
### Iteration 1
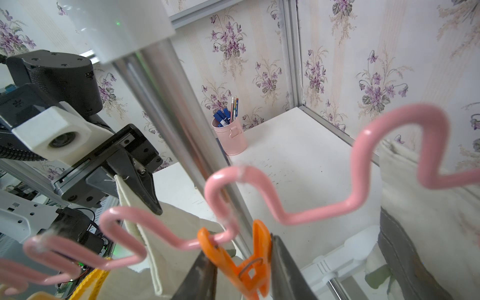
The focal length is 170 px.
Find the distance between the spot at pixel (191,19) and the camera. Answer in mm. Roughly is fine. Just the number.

483


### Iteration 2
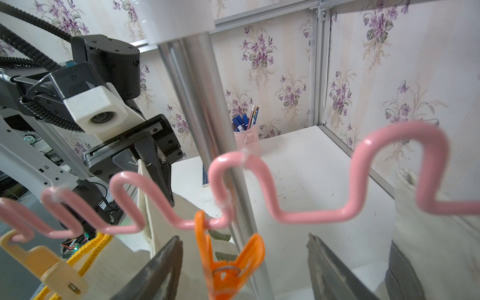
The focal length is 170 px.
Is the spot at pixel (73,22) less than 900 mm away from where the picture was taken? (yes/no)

yes

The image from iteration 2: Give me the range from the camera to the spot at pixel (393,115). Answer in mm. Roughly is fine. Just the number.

399


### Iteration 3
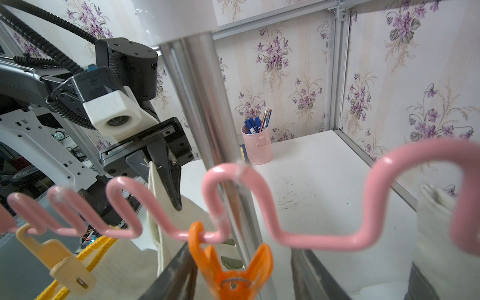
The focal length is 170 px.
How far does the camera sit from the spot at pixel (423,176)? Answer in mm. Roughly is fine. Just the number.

370


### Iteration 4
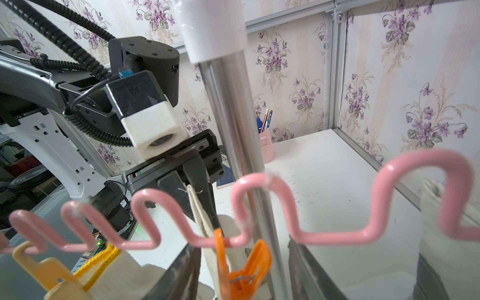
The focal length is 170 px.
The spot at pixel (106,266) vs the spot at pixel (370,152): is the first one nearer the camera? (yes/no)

yes

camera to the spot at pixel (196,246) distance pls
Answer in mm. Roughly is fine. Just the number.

88

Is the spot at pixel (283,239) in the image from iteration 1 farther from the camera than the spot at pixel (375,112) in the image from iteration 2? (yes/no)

no

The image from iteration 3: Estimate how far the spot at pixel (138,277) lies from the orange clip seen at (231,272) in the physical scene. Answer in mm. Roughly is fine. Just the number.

163

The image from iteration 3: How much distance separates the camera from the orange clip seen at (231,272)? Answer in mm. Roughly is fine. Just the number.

88

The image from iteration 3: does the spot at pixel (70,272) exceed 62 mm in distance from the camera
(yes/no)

yes

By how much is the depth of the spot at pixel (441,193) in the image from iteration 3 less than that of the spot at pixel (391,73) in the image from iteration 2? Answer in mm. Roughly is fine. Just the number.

274

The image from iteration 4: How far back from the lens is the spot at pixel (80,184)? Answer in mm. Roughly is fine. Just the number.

409

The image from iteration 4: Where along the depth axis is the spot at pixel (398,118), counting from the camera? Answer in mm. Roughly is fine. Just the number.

425

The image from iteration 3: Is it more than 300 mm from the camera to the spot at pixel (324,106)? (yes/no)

yes

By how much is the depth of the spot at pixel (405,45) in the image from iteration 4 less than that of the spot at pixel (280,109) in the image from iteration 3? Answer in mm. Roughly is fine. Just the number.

311

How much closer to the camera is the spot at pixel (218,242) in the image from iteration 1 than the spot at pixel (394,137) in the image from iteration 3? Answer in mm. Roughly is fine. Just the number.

356

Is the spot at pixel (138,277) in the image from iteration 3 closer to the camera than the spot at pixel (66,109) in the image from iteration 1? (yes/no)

no

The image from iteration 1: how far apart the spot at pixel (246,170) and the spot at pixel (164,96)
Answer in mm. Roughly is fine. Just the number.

41

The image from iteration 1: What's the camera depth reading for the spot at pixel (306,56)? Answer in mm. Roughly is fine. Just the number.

594

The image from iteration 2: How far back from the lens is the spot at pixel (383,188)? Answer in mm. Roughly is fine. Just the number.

417

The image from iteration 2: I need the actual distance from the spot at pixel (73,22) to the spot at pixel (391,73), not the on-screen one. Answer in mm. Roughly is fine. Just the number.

870

